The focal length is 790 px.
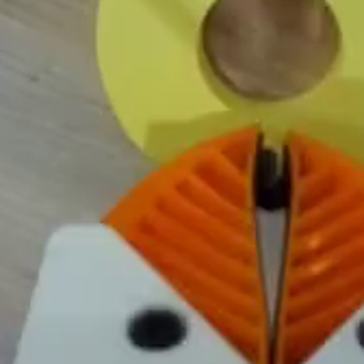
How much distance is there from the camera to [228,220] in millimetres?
170

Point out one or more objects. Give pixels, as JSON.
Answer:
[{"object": "yellow flat ring", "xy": [271, 31]}]

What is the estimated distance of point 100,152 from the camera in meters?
0.23

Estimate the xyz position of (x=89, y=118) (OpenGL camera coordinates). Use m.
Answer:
(-0.026, 0.019, -0.231)

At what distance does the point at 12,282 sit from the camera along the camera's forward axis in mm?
257

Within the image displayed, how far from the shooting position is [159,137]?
0.663ft

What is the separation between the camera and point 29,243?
0.824 ft

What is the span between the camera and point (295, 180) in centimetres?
17.7

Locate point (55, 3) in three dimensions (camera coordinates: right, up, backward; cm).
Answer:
(-3.5, 5.0, -21.9)

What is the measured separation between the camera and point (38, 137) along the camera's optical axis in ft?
0.77

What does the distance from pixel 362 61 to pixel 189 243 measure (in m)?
0.08

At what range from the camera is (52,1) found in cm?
21.9
